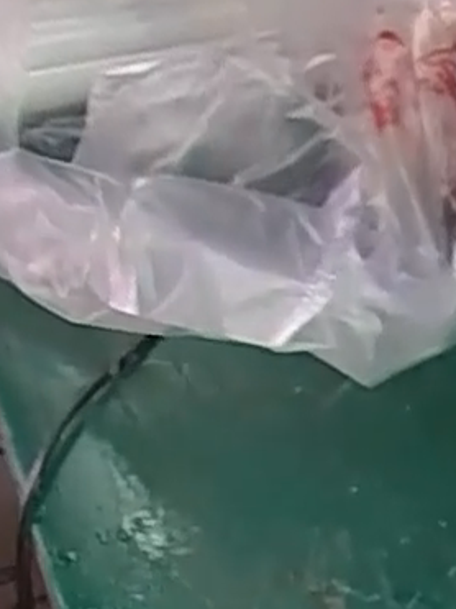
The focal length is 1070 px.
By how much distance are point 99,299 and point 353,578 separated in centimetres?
14.2

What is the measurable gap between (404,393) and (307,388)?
0.126ft

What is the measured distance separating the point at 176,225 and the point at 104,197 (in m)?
0.033

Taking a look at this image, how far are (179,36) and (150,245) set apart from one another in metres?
0.191

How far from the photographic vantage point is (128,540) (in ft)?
1.246

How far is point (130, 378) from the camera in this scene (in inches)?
17.46

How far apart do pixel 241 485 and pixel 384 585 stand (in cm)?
6.7

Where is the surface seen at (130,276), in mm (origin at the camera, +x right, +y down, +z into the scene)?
(-36, -10, 400)

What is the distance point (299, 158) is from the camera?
1.368ft

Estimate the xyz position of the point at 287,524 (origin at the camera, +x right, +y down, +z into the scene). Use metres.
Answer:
(0.022, 0.079, 0.381)

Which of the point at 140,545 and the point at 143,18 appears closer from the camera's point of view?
the point at 140,545

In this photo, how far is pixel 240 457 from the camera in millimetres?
408

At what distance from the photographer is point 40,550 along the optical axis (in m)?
0.379

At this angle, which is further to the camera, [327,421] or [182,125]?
[182,125]

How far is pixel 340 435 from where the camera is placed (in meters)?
0.412

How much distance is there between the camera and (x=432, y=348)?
0.361m

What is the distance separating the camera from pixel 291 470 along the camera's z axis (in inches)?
15.72

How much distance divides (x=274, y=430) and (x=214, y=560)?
6.3 cm

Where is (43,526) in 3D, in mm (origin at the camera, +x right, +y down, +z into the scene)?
(-67, 80, 382)

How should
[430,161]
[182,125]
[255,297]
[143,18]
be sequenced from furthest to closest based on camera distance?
[143,18] > [182,125] > [430,161] > [255,297]

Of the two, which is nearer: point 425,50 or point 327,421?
point 327,421

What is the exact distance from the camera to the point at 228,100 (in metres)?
0.455

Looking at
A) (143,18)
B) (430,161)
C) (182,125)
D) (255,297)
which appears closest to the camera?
(255,297)
